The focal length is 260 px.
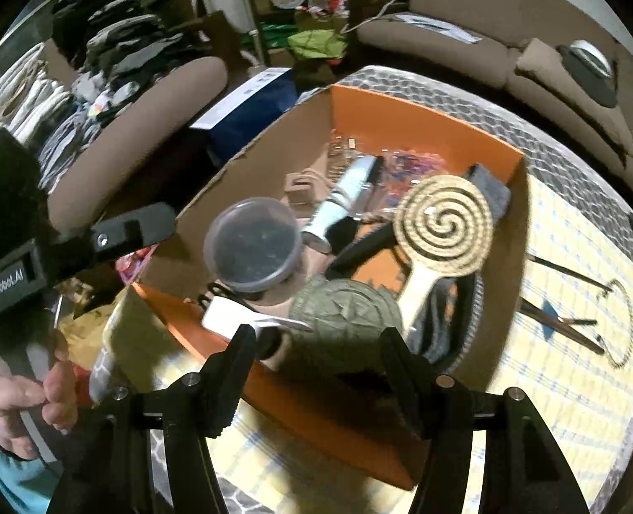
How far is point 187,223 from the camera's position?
194 millimetres

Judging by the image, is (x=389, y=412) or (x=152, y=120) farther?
(x=152, y=120)

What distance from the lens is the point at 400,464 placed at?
11.7 cm

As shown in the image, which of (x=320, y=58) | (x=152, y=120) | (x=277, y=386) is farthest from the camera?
(x=320, y=58)

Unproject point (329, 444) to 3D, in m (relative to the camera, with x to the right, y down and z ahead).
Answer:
(0.007, 0.103, 0.114)

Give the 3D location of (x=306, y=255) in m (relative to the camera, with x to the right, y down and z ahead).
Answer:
(-0.011, -0.001, 0.258)

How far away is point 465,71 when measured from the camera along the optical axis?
2.052 feet

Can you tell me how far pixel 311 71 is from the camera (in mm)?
1103

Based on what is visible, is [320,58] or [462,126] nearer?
[462,126]

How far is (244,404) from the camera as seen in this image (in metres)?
0.201

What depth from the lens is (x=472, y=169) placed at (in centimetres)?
21.1

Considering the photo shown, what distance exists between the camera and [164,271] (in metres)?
0.188

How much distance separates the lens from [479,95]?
674 millimetres

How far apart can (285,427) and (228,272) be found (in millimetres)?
124

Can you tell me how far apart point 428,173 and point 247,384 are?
24.2cm

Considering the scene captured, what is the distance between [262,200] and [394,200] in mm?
124

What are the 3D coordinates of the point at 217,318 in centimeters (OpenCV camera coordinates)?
(-7.1, 4.4, 17.2)

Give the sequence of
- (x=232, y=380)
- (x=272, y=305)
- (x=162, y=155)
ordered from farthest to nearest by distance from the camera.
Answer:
(x=162, y=155), (x=272, y=305), (x=232, y=380)

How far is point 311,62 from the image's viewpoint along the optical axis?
1.046m

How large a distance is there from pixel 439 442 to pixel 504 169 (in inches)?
10.56

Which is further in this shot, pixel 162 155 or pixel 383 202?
pixel 162 155

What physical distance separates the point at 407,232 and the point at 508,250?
90 millimetres

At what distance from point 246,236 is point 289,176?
0.079 meters
